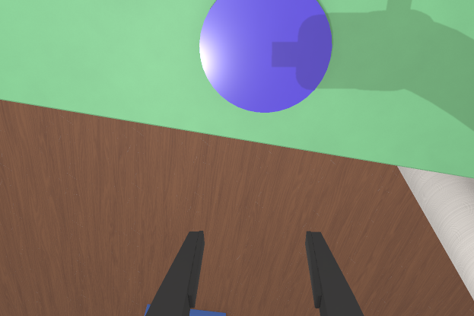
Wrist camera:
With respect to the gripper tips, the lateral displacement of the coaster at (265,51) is eight millimetres right.
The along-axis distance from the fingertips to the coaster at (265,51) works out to two hundred millimetres.
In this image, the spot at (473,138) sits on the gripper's right.
